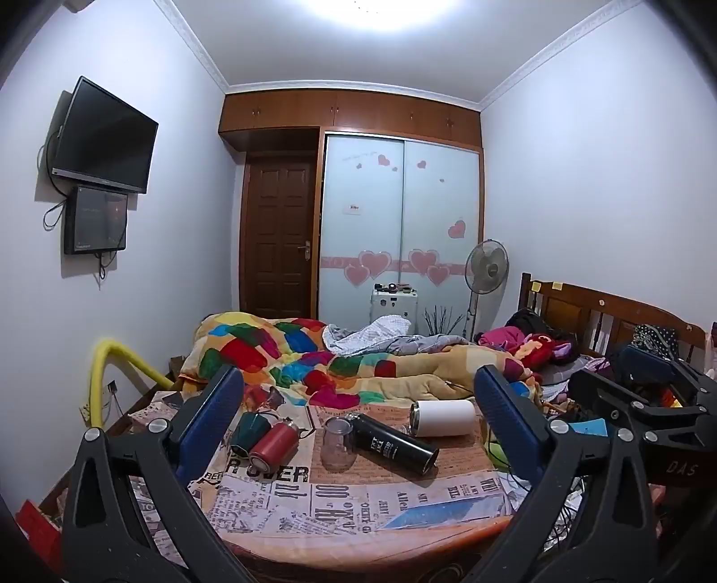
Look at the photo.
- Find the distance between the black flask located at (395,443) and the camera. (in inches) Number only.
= 18.2
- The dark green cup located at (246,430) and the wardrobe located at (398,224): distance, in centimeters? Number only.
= 219.7
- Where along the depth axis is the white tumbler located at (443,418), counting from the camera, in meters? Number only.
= 0.521
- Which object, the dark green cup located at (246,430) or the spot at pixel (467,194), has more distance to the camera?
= spot at pixel (467,194)
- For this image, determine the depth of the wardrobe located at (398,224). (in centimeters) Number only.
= 240.1
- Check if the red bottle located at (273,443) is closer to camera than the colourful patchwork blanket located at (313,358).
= yes
